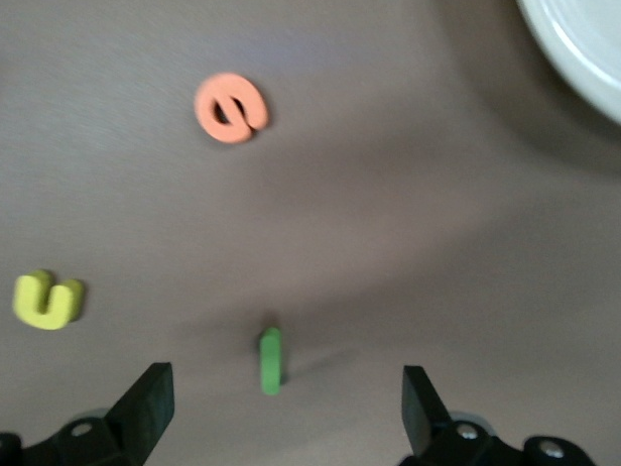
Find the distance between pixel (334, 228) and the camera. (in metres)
0.171 m.
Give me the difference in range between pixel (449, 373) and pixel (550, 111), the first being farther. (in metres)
0.035 m.
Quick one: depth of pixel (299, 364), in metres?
0.190 m.
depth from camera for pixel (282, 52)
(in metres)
0.152 m.
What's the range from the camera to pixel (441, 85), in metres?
0.154 m.
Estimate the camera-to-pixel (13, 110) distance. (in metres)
0.159 m.
